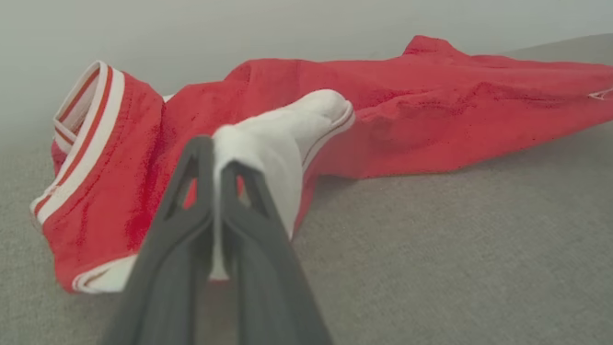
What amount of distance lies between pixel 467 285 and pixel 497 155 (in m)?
0.112

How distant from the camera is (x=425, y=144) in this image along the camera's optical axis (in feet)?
1.044

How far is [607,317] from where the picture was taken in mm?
253

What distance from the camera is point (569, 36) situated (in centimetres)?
84.6

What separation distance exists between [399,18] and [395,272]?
46.9 centimetres

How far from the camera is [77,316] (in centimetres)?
21.3

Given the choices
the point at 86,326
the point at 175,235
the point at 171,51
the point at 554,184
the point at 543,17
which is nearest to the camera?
the point at 175,235

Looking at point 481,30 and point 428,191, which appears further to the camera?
point 481,30

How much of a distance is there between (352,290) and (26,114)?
16.79 inches

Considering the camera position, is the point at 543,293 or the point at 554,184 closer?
the point at 543,293

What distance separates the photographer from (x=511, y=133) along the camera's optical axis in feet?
1.043

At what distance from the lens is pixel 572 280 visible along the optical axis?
26.8 centimetres

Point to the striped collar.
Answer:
(86, 132)

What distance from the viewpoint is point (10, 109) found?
45.8 cm

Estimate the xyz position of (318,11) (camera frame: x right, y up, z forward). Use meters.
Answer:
(0.017, 0.205, 0.564)

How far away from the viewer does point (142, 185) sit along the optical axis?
23.7 cm

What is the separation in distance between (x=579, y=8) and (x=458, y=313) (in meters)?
0.774

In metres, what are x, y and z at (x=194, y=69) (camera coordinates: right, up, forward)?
(-0.136, 0.126, 0.532)
